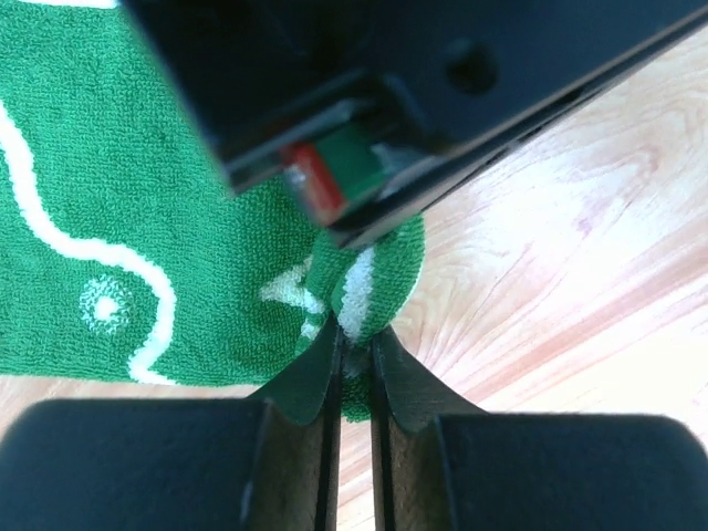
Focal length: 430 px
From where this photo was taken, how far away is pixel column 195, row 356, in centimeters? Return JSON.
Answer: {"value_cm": 14.6}
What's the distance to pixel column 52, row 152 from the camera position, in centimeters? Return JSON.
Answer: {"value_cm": 13.3}
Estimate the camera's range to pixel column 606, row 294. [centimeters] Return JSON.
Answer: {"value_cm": 15.2}
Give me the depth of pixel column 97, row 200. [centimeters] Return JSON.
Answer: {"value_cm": 13.6}
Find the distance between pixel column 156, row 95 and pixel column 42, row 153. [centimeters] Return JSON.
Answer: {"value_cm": 4.2}
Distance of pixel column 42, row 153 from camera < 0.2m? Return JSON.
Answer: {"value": true}
